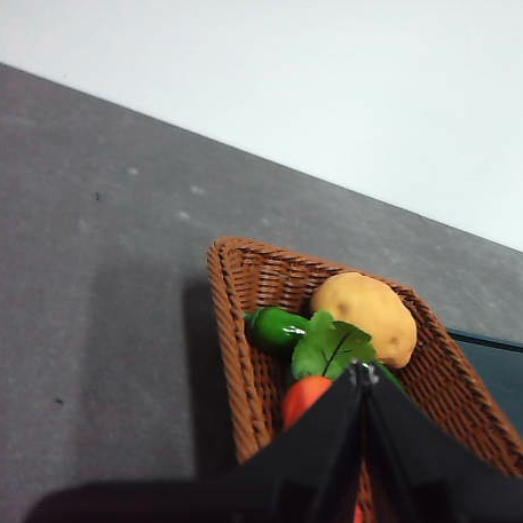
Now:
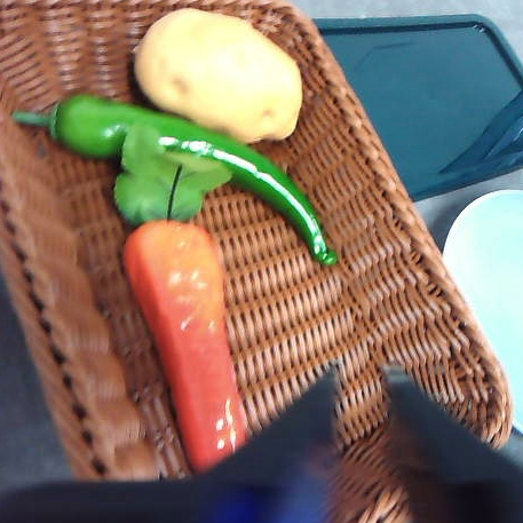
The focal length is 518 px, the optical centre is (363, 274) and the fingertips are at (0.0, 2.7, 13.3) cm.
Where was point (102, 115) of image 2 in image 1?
[286, 318]
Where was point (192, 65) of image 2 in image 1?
[353, 297]
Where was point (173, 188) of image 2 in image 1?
[329, 360]
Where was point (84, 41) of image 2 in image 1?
[281, 282]
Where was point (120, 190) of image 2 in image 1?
[295, 355]
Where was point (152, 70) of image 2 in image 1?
[326, 297]
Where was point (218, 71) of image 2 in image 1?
[368, 303]
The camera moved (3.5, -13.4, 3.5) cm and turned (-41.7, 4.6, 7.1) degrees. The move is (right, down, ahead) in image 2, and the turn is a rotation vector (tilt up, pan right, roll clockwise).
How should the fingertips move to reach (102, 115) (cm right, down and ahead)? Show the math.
Same point in image 1: (286, 318)
Lens distortion: small
Corrected for the turn = (286, 318) rotated by (41.7, -4.6, -7.1) degrees = (196, -100)
Disparity in y = -100 - 115 = -215 px
Pixels from centre = -100 - 274 = -374 px
Depth = (focal length * move down - pixels from centre * move ahead) / disparity = (518 * (-13.4) - (-374) * 3.5) / (-215) = (-6941.2 - (-1309)) / (-215) = -5632.2 / (-215) = 26.2 cm
Right of the camera = (x - centre x) * depth / focal length = (102 - 363) * 26.2 / 518 = -13.2 cm
Down from the camera = (y - centre y) * depth / focal length = (115 - 274) * 26.2 / 518 = -8.0 cm
Offset = (right, down, depth) - fingertips = (-13.2, -8.0, 26.2) - (0.0, 2.7, 13.3) = (-13.2, -10.7, 12.9) cm
Is that point where the fingertips would close? no
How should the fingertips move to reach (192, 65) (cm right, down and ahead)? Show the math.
Same point in image 1: (353, 297)
Lens distortion: small
Corrected for the turn = (353, 297) rotated by (41.7, -4.6, -7.1) degrees = (275, -143)
Disparity in y = -143 - 65 = -208 px
Pixels from centre = -143 - 274 = -417 px
Depth = (focal length * move down - pixels from centre * move ahead) / disparity = (518 * (-13.4) - (-417) * 3.5) / (-208) = (-6941.2 - (-1459.5)) / (-208) = -5481.7 / (-208) = 26.4 cm
Right of the camera = (x - centre x) * depth / focal length = (192 - 363) * 26.4 / 518 = -8.7 cm
Down from the camera = (y - centre y) * depth / focal length = (65 - 274) * 26.4 / 518 = -10.7 cm
Offset = (right, down, depth) - fingertips = (-8.7, -10.7, 26.4) - (0.0, 2.7, 13.3) = (-8.7, -13.4, 13.1) cm
Is that point where the fingertips would close? no
